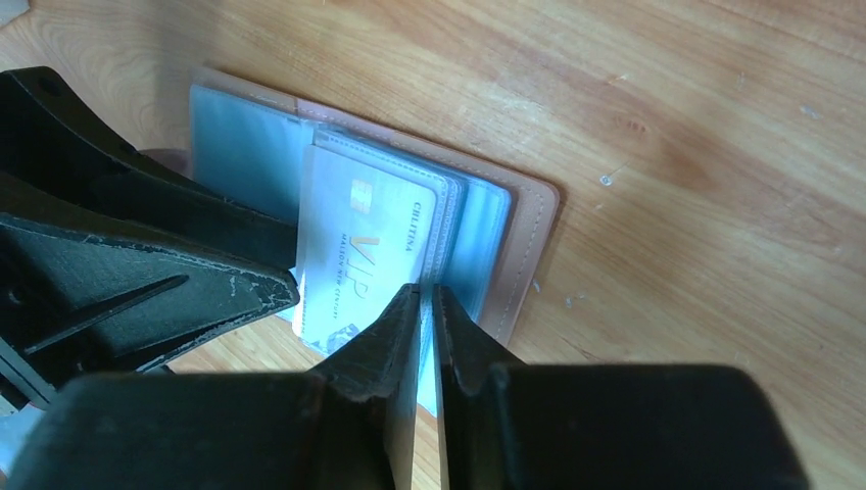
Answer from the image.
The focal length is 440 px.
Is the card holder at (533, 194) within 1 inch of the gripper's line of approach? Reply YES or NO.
NO
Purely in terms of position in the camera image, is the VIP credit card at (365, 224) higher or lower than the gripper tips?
higher
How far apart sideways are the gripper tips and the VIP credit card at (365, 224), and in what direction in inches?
left: 0.6
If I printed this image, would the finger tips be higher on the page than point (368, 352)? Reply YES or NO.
YES
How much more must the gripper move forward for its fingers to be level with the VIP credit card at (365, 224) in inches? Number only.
0.8
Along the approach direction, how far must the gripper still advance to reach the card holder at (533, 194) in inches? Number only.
0.6
